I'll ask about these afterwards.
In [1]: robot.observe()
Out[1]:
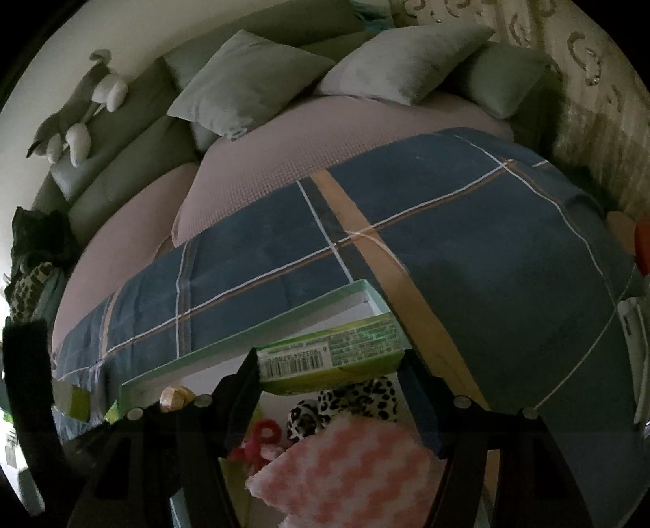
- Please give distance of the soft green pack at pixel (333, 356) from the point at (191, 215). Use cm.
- 46.3 cm
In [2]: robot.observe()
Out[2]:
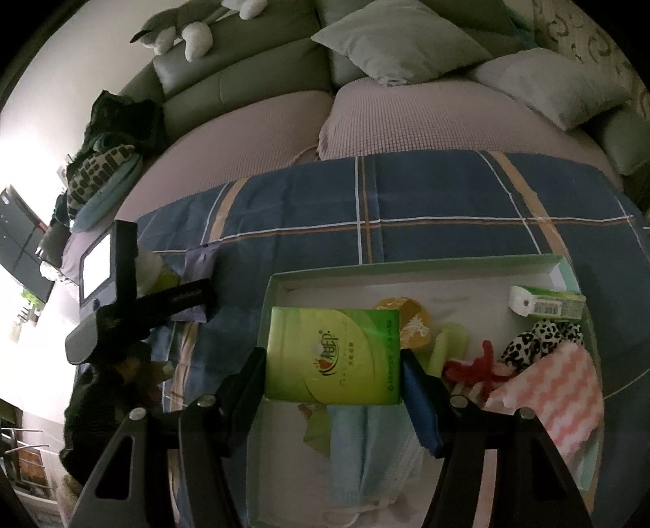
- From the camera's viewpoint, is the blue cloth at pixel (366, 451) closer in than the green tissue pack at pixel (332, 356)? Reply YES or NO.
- NO
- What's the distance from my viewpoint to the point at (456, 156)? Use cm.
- 30.2 cm
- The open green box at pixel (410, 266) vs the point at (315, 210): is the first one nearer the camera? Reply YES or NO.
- YES
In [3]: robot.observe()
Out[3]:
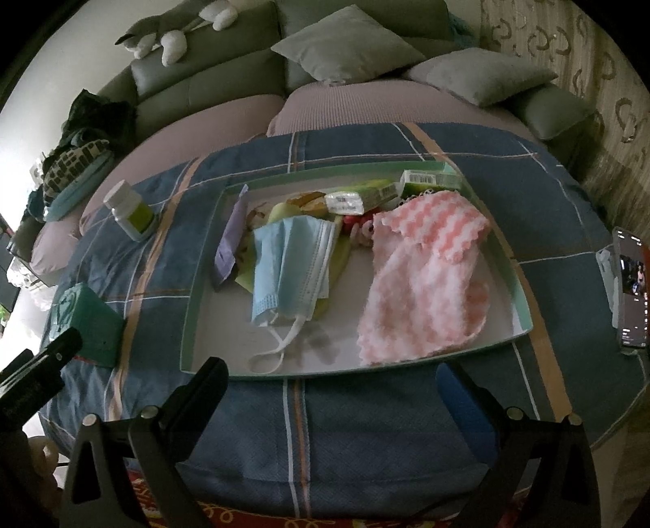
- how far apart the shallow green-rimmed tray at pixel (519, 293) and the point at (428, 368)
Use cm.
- 10.7 cm
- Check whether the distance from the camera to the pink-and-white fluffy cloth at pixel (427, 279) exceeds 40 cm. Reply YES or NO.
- NO
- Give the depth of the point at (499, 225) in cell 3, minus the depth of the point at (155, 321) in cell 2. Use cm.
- 7.7 cm
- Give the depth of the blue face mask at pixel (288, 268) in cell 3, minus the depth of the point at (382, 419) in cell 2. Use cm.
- 6.0 cm
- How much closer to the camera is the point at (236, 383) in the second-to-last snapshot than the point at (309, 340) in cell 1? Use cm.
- 2.1 cm
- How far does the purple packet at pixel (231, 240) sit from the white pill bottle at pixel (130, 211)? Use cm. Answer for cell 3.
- 23.4 cm
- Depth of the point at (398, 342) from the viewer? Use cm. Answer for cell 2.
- 10.7 cm
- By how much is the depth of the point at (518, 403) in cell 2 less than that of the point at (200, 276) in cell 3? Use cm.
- 11.4 cm
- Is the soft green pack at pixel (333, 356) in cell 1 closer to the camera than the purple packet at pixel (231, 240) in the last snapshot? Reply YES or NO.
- YES
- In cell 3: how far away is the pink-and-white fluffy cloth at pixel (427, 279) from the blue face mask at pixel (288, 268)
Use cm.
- 11.0 cm
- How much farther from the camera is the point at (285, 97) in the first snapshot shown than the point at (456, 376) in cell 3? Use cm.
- 45.3 cm
